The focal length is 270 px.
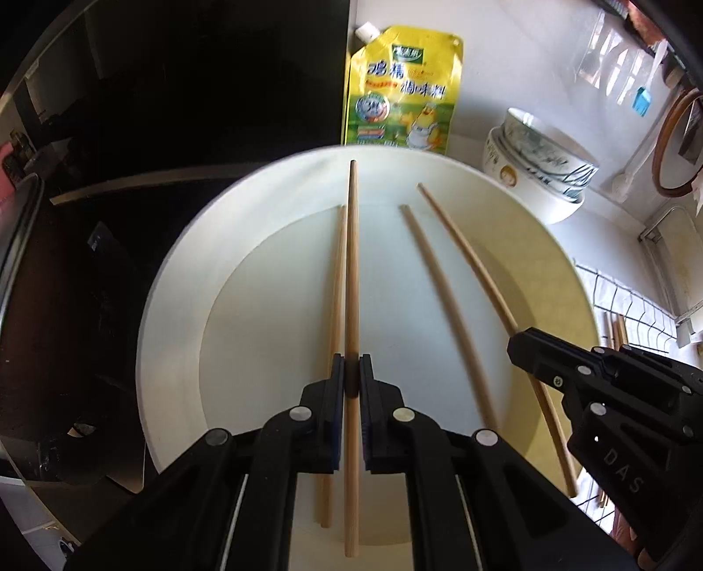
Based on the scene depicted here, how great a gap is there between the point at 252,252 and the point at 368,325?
10.4cm

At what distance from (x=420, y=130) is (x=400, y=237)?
157 millimetres

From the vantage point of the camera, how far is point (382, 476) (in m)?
0.14

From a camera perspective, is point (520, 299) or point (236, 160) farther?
point (236, 160)

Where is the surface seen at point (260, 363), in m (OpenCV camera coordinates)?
(-0.058, 0.044, 0.163)

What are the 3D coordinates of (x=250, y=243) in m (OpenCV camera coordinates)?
(-0.077, -0.039, 0.193)

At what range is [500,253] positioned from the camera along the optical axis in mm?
210

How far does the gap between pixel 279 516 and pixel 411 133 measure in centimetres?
33.4

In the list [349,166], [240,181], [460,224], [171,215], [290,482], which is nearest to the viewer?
[290,482]

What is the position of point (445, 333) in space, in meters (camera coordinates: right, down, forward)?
(0.067, 0.028, 0.181)

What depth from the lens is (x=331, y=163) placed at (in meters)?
0.18

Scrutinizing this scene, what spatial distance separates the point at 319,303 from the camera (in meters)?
0.18

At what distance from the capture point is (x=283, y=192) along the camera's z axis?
18.5cm

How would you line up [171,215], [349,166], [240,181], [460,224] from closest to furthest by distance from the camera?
[240,181] → [349,166] → [460,224] → [171,215]

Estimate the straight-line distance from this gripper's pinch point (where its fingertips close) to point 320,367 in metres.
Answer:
0.04

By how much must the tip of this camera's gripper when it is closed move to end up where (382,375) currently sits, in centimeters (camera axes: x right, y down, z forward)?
(2.0, 1.7, 3.5)

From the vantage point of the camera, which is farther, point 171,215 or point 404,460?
point 171,215

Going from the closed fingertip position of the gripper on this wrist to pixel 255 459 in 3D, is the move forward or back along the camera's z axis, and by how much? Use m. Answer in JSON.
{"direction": "back", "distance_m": 0.073}

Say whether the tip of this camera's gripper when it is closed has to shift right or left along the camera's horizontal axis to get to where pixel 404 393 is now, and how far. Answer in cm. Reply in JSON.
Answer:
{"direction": "right", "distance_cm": 3.4}

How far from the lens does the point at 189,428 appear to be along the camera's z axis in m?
0.12

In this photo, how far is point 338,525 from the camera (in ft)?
0.39

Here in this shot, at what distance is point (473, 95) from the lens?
0.23m

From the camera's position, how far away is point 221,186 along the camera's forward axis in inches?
10.35

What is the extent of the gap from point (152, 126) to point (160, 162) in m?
0.06

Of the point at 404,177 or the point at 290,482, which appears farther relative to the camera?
the point at 404,177

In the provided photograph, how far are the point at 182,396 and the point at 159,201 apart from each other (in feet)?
0.83

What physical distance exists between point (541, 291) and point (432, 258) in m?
0.10
